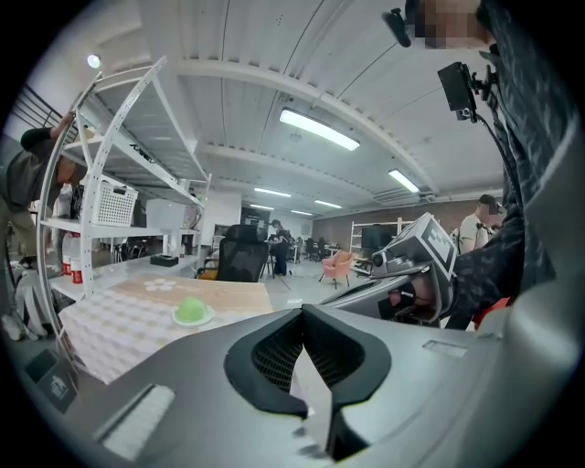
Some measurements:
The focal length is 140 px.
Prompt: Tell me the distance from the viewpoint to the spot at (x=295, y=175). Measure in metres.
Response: 3.68 metres.

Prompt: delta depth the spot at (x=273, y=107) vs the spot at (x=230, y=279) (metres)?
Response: 0.37 metres.

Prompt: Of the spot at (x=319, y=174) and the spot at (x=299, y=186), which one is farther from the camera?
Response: The spot at (x=299, y=186).

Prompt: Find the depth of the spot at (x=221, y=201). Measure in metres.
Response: 4.96 metres.

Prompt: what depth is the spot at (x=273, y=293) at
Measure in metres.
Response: 2.43 metres.

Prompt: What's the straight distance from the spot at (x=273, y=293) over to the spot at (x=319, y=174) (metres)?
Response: 3.02 metres.

